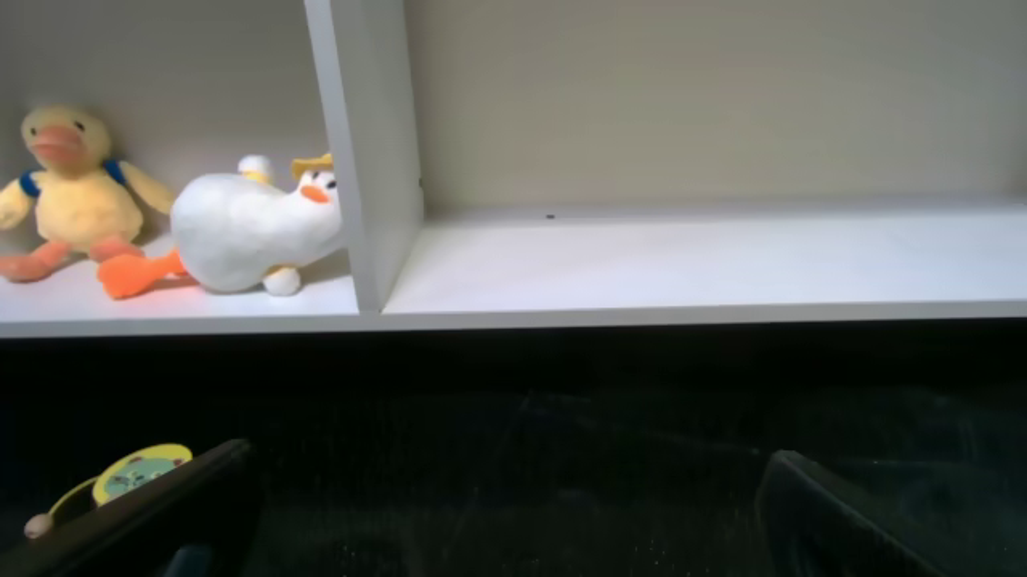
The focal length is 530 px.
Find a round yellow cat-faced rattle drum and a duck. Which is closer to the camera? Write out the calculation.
Round yellow cat-faced rattle drum: at (151, 462), depth ~ 32.1 cm
Duck: at (76, 191), depth ~ 38.1 cm
Depths: 32.1 < 38.1
Closer: round yellow cat-faced rattle drum
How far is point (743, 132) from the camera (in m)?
0.464
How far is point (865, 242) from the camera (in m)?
0.388
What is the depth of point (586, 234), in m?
0.422
